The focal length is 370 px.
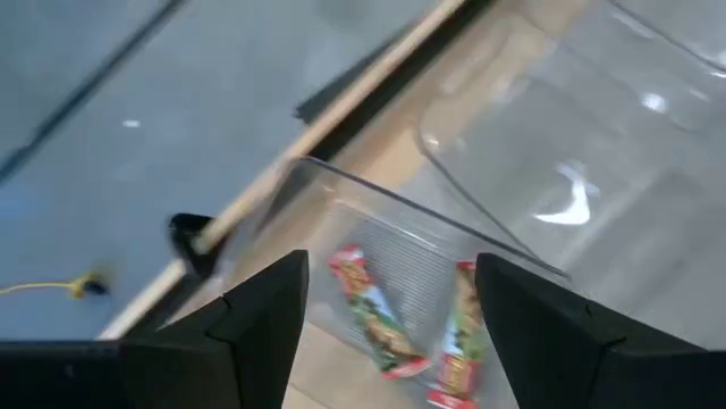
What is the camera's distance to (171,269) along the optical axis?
1.256ft

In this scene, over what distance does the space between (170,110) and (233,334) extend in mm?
1635

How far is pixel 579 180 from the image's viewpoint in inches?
13.48

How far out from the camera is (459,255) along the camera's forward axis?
35.0 cm

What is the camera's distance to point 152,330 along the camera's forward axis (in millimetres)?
380

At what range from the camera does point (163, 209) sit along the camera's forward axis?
1.383 m

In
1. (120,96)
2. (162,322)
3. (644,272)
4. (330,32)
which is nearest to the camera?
(644,272)

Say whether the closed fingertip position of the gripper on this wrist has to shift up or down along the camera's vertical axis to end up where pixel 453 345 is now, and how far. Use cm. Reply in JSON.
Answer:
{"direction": "down", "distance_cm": 10.0}

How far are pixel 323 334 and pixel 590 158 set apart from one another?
305 mm

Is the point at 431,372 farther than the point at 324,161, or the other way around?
the point at 324,161

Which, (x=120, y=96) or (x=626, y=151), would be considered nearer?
(x=626, y=151)

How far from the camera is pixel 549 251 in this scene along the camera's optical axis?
1.106 feet

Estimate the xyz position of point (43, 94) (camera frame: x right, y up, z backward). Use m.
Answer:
(-1.401, 0.491, -1.581)

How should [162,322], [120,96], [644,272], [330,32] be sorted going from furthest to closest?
[120,96] → [330,32] → [162,322] → [644,272]

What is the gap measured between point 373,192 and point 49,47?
2.004 metres

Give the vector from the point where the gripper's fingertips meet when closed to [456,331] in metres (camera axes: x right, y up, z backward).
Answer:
(0.069, -0.088, -0.208)

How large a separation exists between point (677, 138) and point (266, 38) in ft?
4.668

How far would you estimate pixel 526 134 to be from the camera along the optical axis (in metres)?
0.357

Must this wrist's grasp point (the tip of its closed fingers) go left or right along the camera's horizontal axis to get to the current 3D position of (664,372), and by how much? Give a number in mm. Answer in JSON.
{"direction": "right", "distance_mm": 31}

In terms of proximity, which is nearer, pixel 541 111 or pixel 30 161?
pixel 541 111

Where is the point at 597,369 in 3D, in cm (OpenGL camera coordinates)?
(4.0, -2.8, -6.2)

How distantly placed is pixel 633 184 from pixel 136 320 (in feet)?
1.662

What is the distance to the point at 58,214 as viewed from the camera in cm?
146.6

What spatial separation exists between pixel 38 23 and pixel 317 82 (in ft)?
4.522

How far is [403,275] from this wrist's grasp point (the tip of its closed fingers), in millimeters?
252

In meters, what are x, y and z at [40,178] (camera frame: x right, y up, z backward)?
(-1.353, 0.120, -1.509)

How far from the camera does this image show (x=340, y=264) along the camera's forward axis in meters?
0.351
